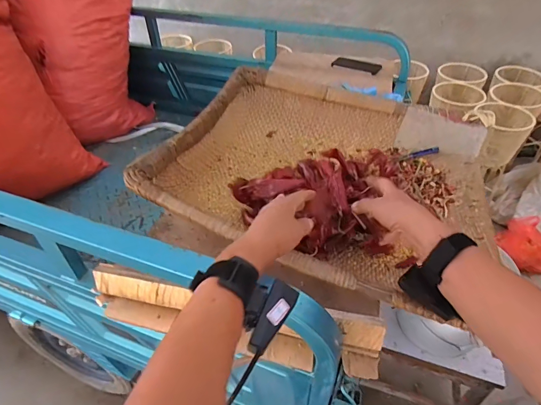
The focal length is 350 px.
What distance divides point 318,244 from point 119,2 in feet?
4.224

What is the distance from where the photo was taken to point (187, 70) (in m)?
1.547

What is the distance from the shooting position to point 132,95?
5.234 ft

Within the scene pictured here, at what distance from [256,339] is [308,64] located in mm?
1134

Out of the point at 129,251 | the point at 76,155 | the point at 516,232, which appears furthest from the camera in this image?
the point at 516,232

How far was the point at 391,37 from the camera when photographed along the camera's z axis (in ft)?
3.723

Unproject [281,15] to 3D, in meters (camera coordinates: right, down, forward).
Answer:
(0.073, -1.190, 2.211)

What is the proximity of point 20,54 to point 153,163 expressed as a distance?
0.873m

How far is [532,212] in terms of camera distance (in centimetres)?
169.3

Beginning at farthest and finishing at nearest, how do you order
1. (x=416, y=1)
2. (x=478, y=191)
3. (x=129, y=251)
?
(x=416, y=1)
(x=478, y=191)
(x=129, y=251)

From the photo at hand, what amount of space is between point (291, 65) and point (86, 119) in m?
0.821

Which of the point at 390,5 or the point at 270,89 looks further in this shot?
the point at 390,5

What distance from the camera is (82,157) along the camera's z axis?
4.086 feet

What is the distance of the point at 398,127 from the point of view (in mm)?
871

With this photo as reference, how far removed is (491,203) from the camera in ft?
6.324

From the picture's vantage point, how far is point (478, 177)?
0.701m

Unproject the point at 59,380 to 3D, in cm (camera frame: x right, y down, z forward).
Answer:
(-80.3, 67.9, 132.2)

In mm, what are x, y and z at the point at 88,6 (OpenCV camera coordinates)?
(-636, -686, 1213)

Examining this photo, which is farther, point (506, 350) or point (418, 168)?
point (418, 168)

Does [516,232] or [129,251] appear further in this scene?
[516,232]

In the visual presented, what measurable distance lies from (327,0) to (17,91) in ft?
5.824

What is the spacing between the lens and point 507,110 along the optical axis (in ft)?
5.587

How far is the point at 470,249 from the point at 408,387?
112.6cm
